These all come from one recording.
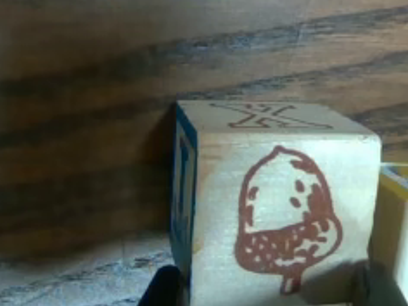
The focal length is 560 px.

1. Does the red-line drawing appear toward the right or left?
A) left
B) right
B
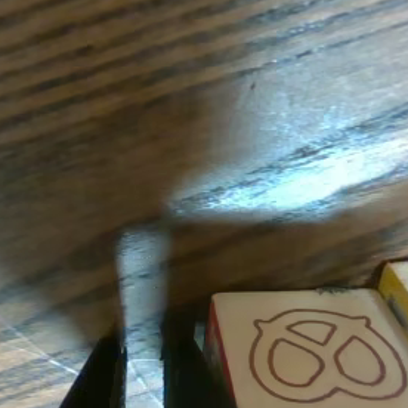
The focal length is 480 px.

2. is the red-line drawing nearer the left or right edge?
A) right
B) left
A
